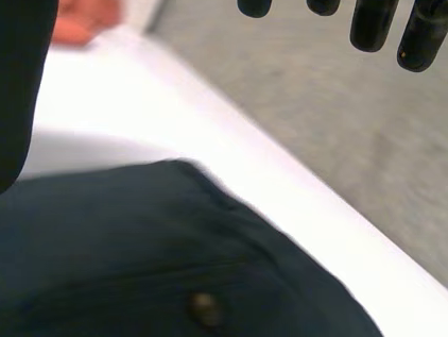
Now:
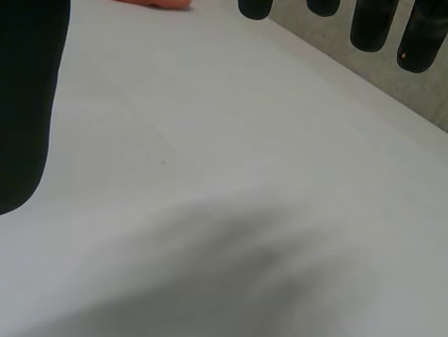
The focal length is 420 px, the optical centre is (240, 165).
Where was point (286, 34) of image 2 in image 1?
[197, 83]
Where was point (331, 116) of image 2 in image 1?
[207, 174]
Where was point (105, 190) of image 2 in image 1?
out of view
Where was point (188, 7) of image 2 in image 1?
[89, 47]
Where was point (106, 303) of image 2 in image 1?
out of view
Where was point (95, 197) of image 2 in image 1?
out of view
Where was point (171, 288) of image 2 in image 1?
out of view
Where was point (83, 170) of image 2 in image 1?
out of view
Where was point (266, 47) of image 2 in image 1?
[166, 95]
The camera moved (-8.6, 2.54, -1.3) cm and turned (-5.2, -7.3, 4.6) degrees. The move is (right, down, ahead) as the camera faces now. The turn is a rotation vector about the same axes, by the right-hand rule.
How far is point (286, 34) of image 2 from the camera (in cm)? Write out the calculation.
Match in image 1: (197, 83)
Lens distortion: small
Without the rotation = (197, 83) rotated by (5.2, 7.3, -4.6) degrees = (242, 45)
Disparity in x = 242 - 286 = -44 px
Pixels from centre = 242 - 240 = 2 px
Depth = (focal length × move right - pixels from centre × move ahead) / disparity = (420 × (-8.6) - 2 × (-1.3)) / (-44) = (-3612 - (-2.6)) / (-44) = -3609.4 / (-44) = 82.0 cm
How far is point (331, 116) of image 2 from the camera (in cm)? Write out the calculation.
Match in image 1: (207, 174)
Lens distortion: small
Without the rotation = (207, 174) rotated by (5.2, 7.3, -4.6) degrees = (260, 136)
Disparity in x = 260 - 331 = -71 px
Pixels from centre = 260 - 240 = 20 px
Depth = (focal length × move right - pixels from centre × move ahead) / disparity = (420 × (-8.6) - 20 × (-1.3)) / (-71) = (-3612 - (-26)) / (-71) = -3586 / (-71) = 50.5 cm
